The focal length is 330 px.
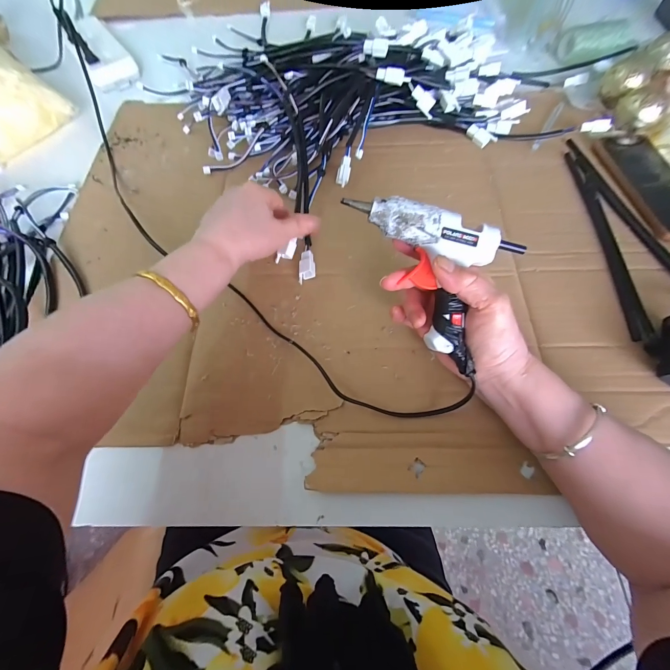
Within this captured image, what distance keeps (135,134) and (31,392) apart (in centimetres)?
47.1

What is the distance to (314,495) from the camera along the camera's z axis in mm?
273

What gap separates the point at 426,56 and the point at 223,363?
1.618 ft

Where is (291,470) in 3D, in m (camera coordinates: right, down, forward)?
(-0.038, 0.118, 0.284)

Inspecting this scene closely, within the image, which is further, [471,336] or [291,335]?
[291,335]

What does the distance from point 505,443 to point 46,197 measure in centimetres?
60.2

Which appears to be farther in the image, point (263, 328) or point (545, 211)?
point (545, 211)

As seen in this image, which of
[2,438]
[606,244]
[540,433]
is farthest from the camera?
[606,244]

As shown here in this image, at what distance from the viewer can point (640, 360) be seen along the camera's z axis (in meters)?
0.313

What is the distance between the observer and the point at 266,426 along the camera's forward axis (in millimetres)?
300

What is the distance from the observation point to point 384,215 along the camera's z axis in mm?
251

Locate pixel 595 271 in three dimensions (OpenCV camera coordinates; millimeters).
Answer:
(283, -69, 354)

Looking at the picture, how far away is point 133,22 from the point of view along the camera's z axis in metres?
0.655

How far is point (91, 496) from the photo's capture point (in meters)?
0.221

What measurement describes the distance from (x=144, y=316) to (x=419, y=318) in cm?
20.6

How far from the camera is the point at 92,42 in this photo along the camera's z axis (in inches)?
21.97

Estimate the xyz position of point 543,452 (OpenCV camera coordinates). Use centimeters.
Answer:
(16.3, 9.2, 25.4)

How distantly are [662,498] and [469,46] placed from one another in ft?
1.928

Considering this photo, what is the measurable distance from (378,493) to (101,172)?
53.8cm

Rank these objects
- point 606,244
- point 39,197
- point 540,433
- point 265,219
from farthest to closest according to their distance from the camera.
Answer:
1. point 39,197
2. point 606,244
3. point 265,219
4. point 540,433

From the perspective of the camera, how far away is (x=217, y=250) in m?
0.271

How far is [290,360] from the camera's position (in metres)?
0.320

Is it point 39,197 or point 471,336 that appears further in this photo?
point 39,197
